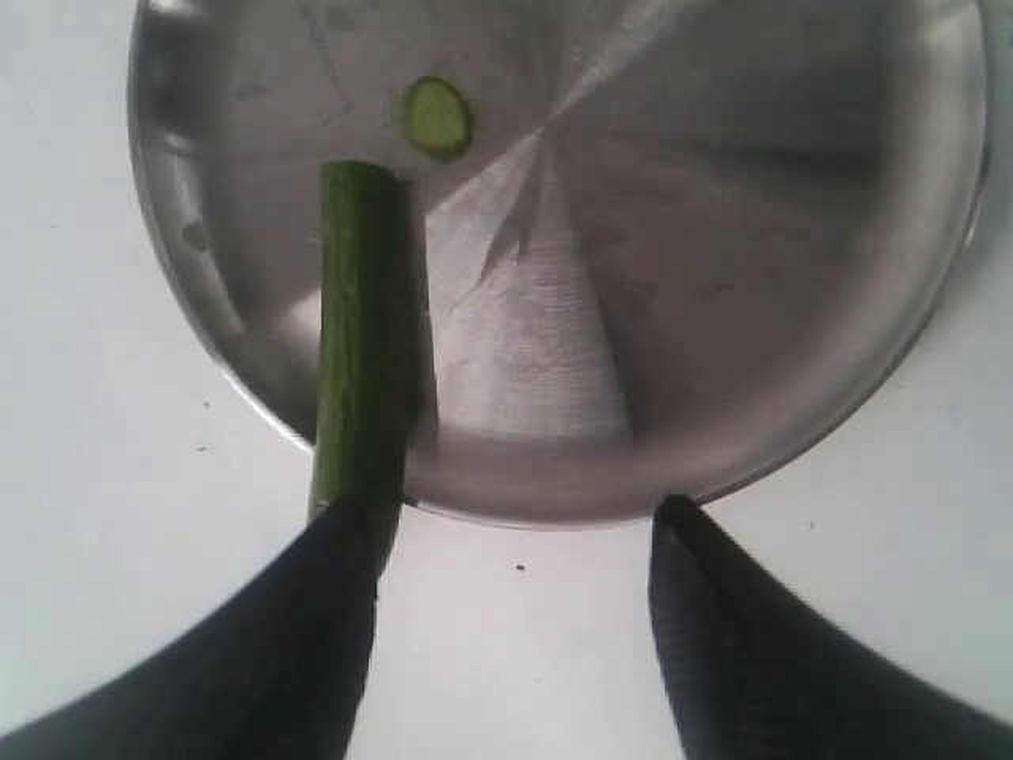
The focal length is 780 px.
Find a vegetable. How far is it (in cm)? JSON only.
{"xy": [437, 114], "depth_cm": 25.4}
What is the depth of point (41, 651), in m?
0.28
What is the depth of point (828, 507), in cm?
25.3
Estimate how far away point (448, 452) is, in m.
0.26
